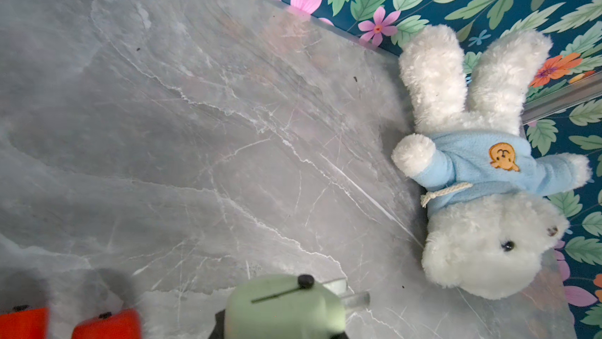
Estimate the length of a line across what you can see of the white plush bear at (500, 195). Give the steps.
Actual span ≈ 27.8 cm
Edges: (454, 32), (526, 285)
Apparent span = √((526 − 454)² + (285 − 32)²) = 263 px
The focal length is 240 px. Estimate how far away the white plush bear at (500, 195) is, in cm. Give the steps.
Depth = focal length × actual span ÷ apparent span = 240 × 27.8 ÷ 263 = 25.4 cm
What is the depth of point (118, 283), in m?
0.17
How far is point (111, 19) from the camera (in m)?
0.21
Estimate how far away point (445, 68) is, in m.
0.29
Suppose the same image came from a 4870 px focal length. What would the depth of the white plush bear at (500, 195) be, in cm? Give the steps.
Depth = focal length × actual span ÷ apparent span = 4870 × 27.8 ÷ 263 = 514.8 cm
